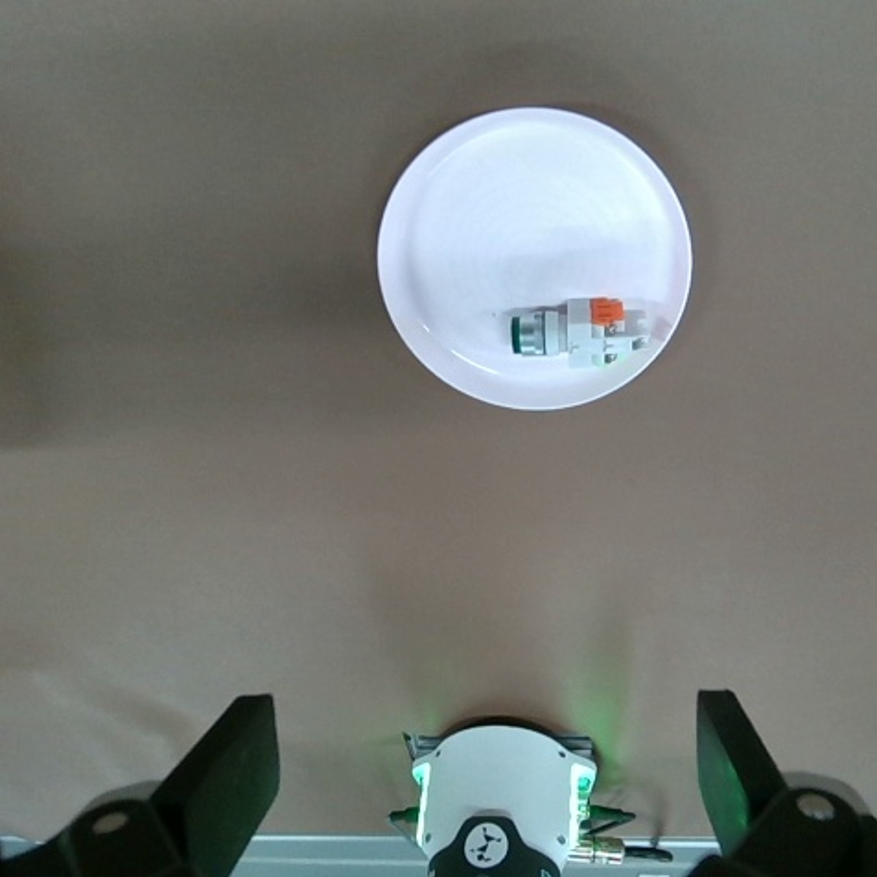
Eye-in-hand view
**Question:** the plate, width
[A] 31.2 cm
[B] 10.8 cm
[C] 6.4 cm
[D] 18.3 cm
**Answer:** D

